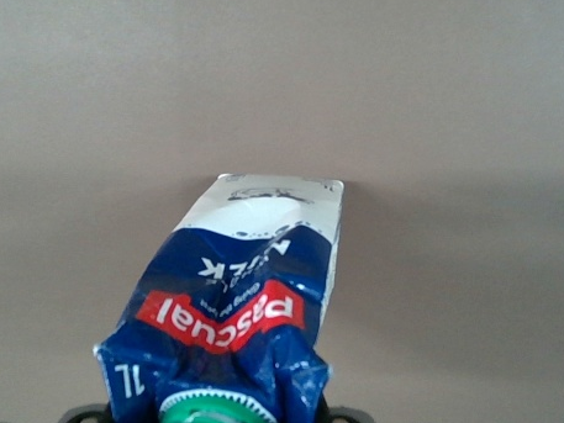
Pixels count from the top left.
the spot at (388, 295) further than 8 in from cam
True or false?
True.

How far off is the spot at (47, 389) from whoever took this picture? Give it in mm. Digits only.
373

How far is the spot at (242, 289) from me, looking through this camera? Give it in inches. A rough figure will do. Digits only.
5

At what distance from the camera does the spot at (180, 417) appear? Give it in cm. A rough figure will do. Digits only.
10

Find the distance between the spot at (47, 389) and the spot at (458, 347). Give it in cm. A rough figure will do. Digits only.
32

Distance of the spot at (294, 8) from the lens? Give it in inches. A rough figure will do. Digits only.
11

